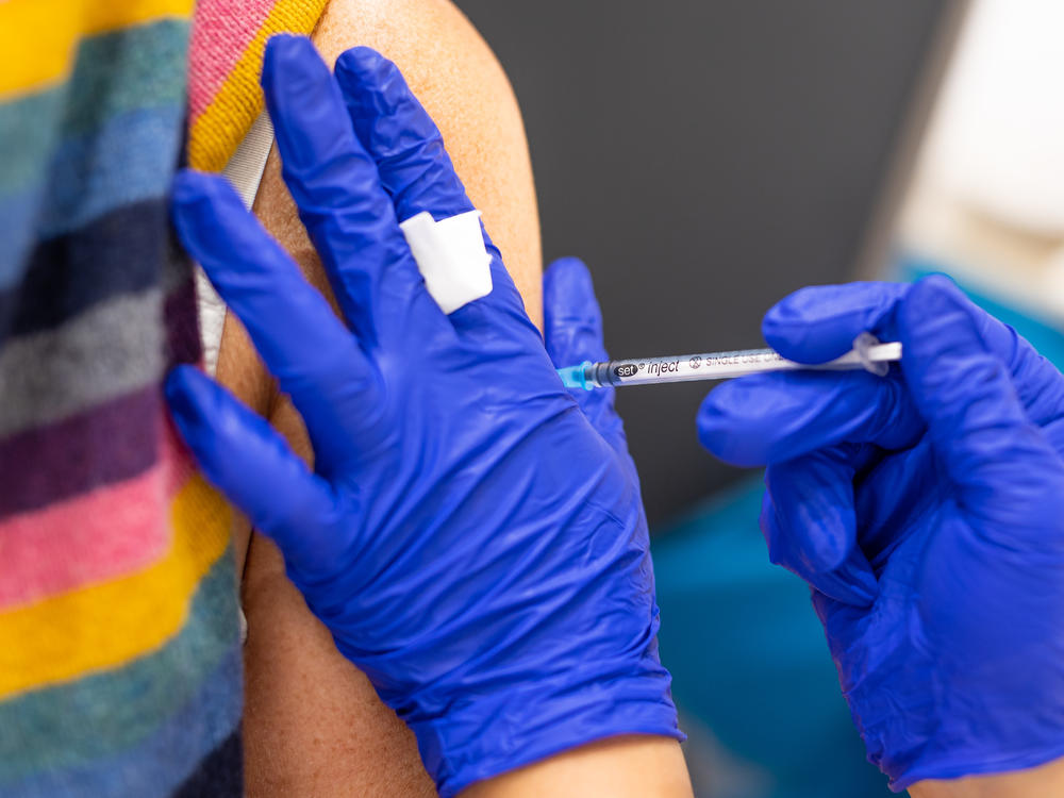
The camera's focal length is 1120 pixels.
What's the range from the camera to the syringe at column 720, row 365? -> 11.5 inches.
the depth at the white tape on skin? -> 11.1 inches.
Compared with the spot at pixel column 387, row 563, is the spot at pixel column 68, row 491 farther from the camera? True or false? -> False.
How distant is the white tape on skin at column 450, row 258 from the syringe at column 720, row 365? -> 3.0 inches.
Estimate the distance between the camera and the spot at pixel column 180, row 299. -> 9.7 inches.
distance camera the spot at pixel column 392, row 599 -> 10.8 inches.
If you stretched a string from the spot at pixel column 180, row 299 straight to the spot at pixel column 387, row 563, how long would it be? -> 3.1 inches.
